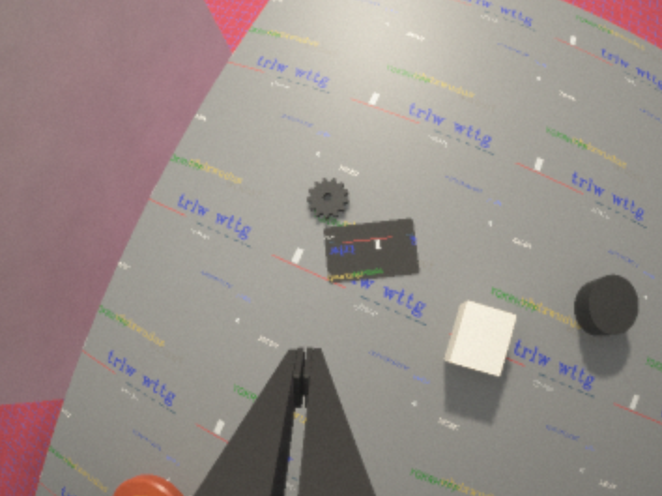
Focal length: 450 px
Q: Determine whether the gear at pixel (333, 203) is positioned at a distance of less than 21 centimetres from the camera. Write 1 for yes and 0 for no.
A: 0
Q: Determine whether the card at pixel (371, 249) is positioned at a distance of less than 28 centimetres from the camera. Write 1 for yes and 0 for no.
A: 0
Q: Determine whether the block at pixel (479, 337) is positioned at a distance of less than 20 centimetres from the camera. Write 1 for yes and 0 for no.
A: 0
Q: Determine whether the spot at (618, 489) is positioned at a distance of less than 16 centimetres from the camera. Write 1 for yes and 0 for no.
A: 0
